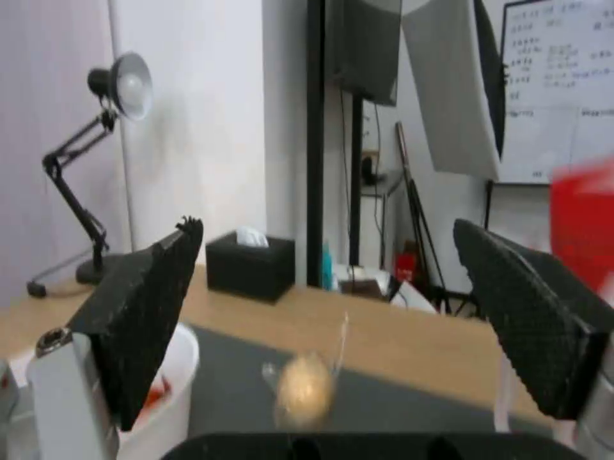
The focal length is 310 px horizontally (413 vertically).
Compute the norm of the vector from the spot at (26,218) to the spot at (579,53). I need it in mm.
3131 mm
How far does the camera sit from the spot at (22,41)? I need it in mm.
1055 mm
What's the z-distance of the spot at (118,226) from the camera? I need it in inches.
41.4 in
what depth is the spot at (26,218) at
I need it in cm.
110.5 cm
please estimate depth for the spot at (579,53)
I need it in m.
2.104 m
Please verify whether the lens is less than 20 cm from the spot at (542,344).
Yes
